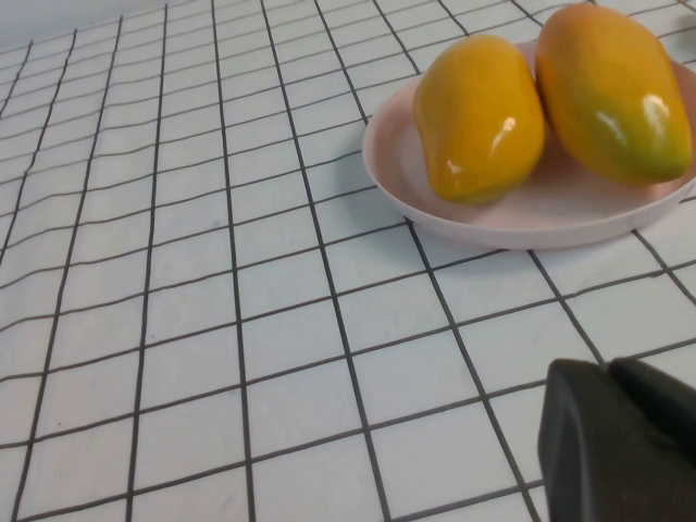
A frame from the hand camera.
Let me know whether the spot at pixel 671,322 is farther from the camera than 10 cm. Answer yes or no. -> yes
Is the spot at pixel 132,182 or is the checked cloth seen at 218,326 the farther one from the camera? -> The more distant is the spot at pixel 132,182.
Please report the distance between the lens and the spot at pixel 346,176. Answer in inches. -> 15.6 in or so.
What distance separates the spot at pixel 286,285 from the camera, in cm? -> It's 33.6 cm away.
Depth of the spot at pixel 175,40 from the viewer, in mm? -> The depth is 616 mm.
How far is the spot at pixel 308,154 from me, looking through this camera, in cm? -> Estimated at 42.3 cm.
